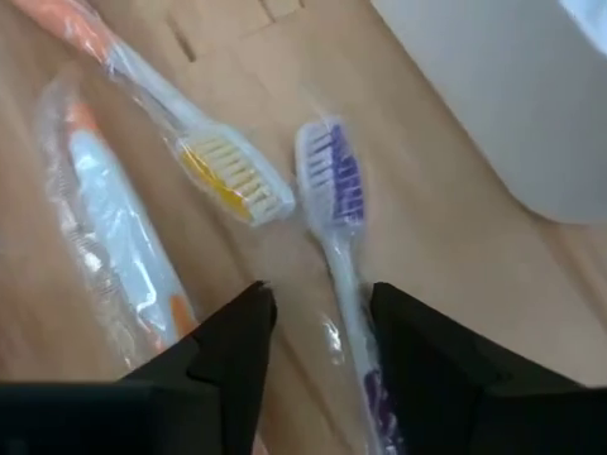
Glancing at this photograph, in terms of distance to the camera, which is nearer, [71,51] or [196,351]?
[196,351]

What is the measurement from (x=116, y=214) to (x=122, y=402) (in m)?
0.07

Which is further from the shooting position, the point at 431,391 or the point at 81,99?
the point at 81,99

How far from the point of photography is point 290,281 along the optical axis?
0.314 feet

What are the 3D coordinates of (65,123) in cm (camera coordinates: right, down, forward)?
(-5.7, -2.5, 9.5)

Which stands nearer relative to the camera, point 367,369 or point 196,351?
point 196,351

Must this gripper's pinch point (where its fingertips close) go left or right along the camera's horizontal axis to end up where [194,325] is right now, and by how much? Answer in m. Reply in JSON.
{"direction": "left", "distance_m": 0.029}

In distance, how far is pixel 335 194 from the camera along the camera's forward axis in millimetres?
97

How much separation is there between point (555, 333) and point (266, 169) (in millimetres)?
84

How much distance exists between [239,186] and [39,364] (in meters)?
0.06

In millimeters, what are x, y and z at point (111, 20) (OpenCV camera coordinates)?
(-48, -52, 101)

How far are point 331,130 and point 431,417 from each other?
6.5cm

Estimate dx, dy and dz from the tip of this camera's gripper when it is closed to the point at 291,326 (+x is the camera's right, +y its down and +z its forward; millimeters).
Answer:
(-8, 4, -15)

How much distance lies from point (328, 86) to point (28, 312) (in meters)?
0.09

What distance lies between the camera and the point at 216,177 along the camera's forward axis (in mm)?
91

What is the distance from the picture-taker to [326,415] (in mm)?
98

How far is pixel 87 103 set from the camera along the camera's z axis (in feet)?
0.32

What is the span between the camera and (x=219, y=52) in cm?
10.2

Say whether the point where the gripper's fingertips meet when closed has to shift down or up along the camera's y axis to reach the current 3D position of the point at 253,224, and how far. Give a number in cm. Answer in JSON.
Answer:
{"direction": "up", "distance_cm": 2.0}

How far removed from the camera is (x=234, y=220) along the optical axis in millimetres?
96

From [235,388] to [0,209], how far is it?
0.07 metres

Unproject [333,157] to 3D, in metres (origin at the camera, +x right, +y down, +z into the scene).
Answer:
(0.007, -0.017, 0.098)

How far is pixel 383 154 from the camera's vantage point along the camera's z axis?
0.10 m

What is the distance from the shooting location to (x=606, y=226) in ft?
0.36

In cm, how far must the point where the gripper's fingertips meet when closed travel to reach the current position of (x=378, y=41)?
7.0
